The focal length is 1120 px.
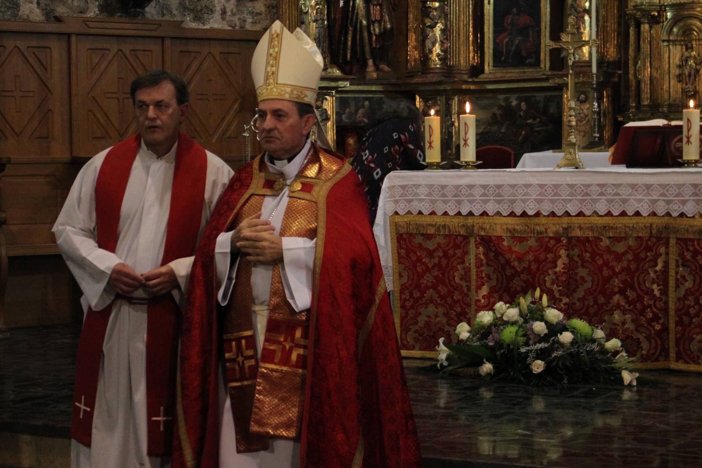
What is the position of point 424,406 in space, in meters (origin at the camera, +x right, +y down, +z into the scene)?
(0.32, 0.74, 4.82)

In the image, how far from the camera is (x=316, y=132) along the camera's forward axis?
3.55 meters

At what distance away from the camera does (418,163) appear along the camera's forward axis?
6030 millimetres

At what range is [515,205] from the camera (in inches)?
220

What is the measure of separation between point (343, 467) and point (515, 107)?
21.3 ft

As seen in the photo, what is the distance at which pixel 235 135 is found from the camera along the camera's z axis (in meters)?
8.89

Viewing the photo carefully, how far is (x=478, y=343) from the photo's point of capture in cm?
545

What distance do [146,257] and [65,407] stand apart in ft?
5.19

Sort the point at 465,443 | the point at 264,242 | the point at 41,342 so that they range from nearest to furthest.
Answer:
the point at 264,242, the point at 465,443, the point at 41,342

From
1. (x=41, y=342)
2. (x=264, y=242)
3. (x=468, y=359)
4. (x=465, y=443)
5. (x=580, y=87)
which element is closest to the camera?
(x=264, y=242)

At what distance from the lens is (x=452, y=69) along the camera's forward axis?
30.7 ft

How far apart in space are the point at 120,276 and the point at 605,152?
4.41 meters

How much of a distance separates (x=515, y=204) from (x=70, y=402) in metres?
2.34

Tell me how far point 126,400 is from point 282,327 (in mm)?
643

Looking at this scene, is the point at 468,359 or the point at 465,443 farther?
the point at 468,359

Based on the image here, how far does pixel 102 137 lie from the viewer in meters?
8.28

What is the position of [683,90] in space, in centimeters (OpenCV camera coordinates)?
(251, -109, 841)

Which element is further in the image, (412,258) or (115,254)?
(412,258)

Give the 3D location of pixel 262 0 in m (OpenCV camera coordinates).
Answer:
(-0.75, -1.98, 9.43)

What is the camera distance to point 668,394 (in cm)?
498

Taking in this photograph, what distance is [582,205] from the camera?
5472 mm

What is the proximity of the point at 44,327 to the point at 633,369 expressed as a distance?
410 centimetres

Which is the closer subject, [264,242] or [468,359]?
[264,242]
